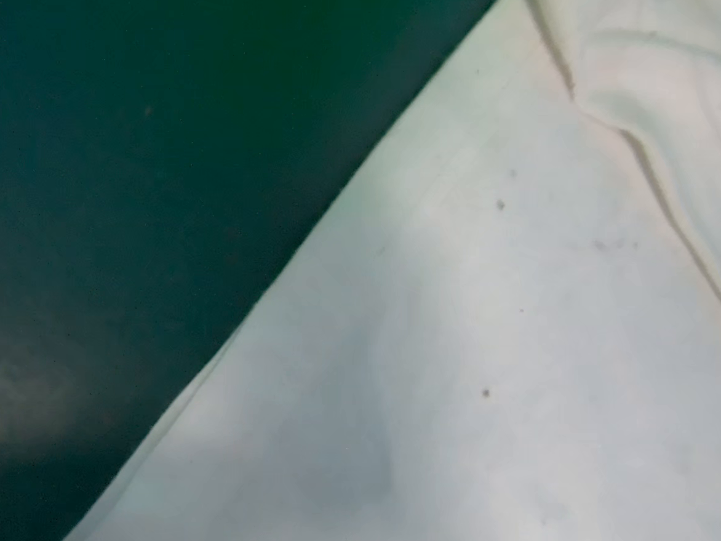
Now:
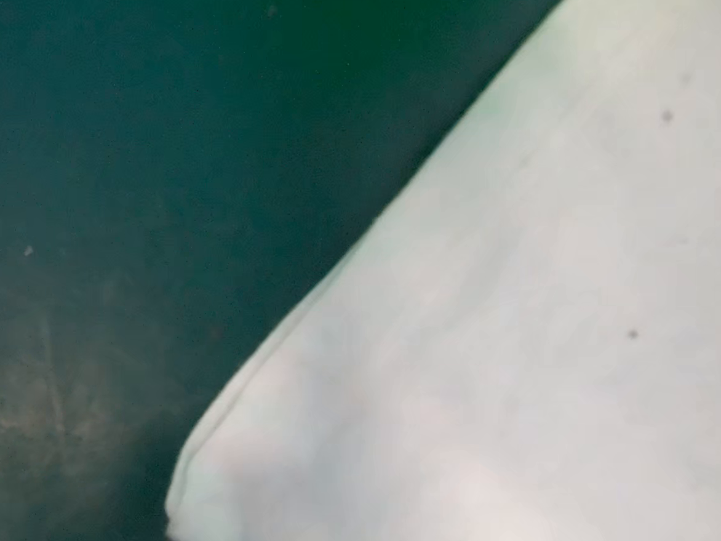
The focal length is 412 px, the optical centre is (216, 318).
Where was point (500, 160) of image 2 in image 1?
[363, 246]
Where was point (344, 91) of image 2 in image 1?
[221, 186]
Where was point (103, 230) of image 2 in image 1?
out of view
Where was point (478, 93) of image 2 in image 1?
[342, 187]
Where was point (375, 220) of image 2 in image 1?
[255, 304]
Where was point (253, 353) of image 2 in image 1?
[144, 435]
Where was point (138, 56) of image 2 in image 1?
[18, 155]
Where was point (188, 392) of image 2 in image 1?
[80, 478]
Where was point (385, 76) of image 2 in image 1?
[259, 172]
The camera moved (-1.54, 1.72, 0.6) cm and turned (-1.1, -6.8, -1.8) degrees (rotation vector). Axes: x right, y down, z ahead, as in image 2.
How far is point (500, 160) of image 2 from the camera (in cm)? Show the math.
Same point in image 1: (363, 246)
Lens distortion: small, but non-square pixels can throw off triangulation
Depth ≈ 10.0 cm
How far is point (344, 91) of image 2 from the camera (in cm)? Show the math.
Same point in image 1: (221, 186)
Lens distortion: small, but non-square pixels can throw off triangulation
Depth ≈ 9.8 cm
